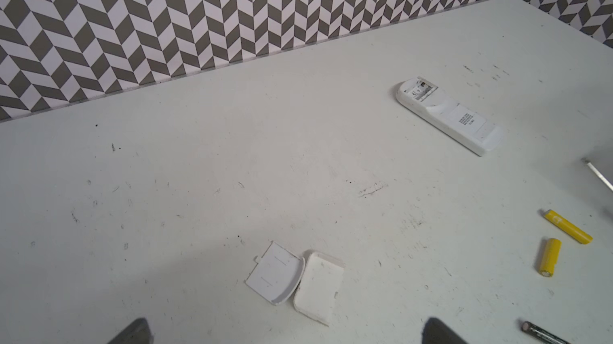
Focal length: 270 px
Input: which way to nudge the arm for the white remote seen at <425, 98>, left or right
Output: right
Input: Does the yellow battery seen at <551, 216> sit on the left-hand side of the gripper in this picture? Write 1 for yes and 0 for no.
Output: 0
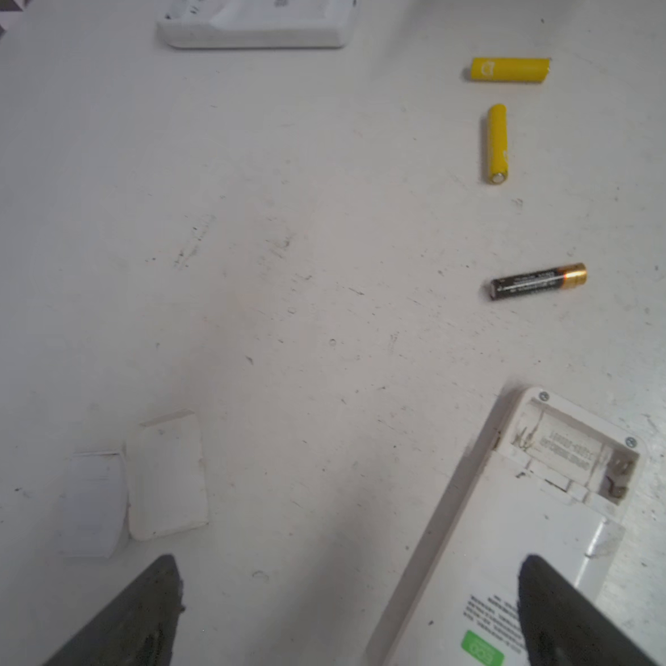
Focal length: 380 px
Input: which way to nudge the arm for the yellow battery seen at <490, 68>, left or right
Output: right
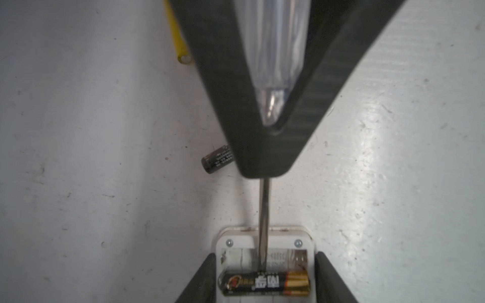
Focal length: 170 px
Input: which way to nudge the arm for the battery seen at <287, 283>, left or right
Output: right
